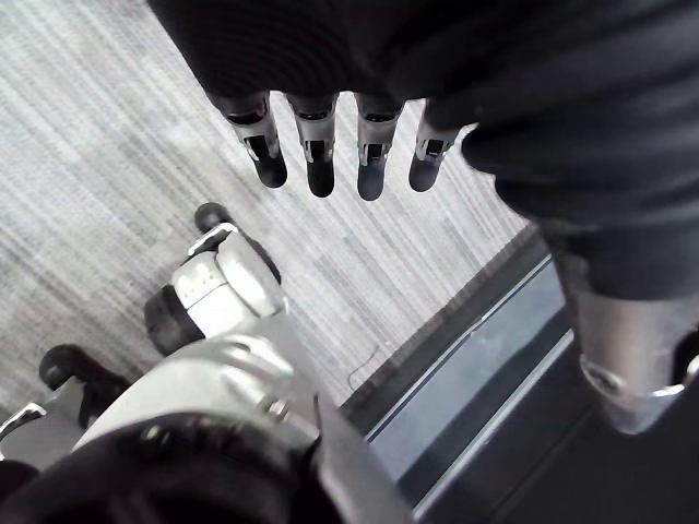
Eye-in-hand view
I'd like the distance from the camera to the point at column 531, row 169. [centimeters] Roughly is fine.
7
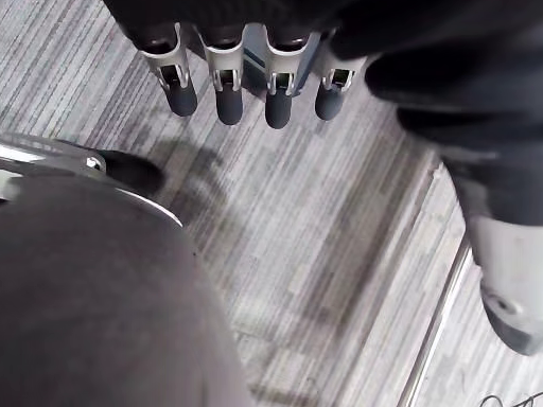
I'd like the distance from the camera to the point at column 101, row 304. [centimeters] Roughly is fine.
10
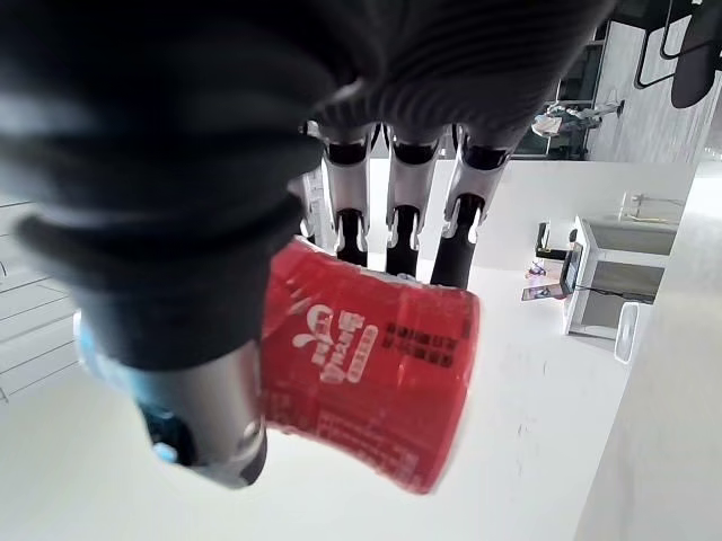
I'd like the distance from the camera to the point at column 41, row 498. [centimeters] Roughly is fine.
101
